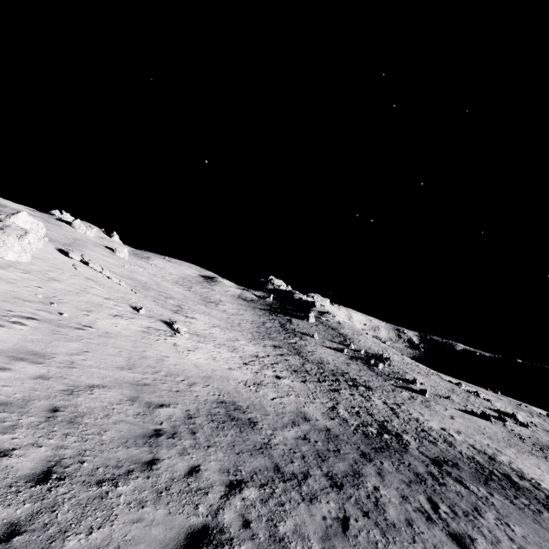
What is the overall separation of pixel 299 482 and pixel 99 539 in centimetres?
598

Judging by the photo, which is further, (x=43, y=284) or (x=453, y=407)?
(x=453, y=407)

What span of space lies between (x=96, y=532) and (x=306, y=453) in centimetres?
858

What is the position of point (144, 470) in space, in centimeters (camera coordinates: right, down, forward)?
(-309, 468, 658)

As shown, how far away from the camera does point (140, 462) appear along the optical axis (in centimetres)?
683

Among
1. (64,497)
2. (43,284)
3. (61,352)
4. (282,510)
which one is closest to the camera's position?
(64,497)

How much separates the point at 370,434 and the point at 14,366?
58.6 feet

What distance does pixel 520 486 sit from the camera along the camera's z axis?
1565 centimetres

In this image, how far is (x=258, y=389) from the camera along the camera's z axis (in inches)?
731

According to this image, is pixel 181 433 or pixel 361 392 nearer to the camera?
pixel 181 433

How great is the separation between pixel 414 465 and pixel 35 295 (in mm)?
22313

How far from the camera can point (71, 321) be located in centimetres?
1530

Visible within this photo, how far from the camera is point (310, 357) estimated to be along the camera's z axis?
4116cm

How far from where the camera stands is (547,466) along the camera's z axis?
22.8 meters

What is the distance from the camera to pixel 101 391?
9824mm

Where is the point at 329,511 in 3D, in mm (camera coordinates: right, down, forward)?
(1499, 6502, 7549)

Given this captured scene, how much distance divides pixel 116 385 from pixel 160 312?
16845 mm

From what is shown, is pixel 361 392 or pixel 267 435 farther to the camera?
pixel 361 392

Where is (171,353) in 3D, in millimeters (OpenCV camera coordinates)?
(-6764, 5247, 18228)

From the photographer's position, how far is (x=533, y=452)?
26.3 meters

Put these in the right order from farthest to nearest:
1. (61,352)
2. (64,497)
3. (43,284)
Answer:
(43,284), (61,352), (64,497)

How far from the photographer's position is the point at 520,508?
1243 centimetres

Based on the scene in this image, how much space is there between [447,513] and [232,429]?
8257 millimetres
